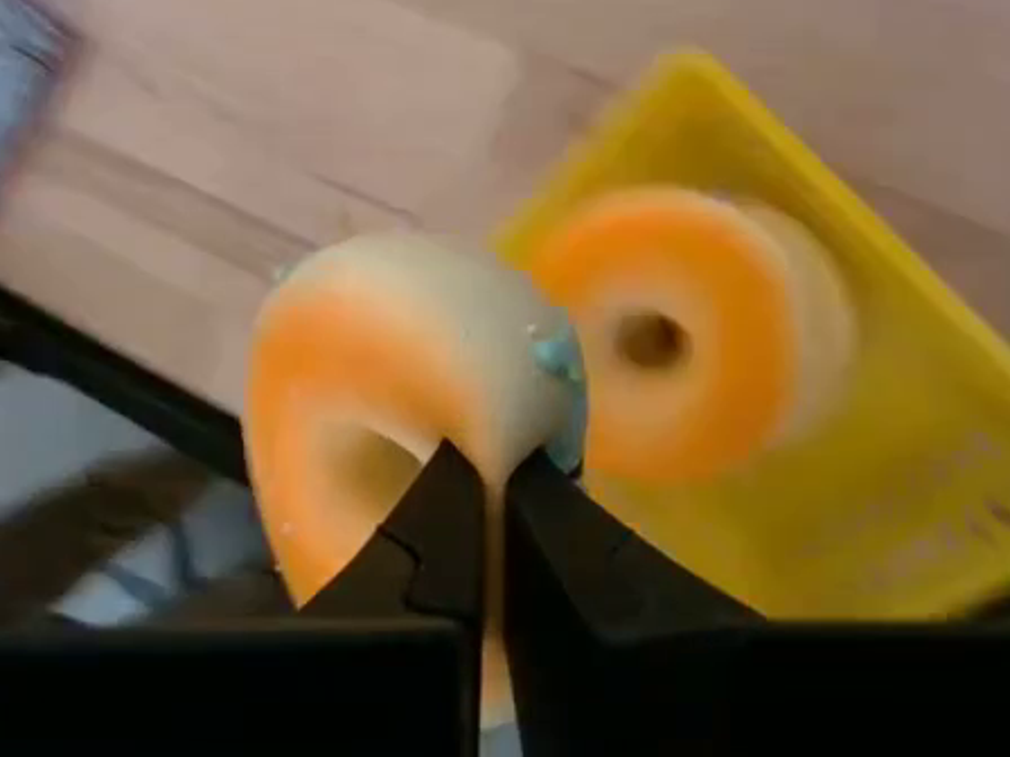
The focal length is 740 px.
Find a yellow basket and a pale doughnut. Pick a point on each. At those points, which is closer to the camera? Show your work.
Yellow basket: pixel (957, 490), depth ≈ 21.2 cm
Pale doughnut: pixel (677, 257), depth ≈ 18.3 cm
Comparison: 18.3 < 21.2
Answer: pale doughnut
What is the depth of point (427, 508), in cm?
8.0
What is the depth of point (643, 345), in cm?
19.9
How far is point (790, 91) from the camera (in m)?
0.218
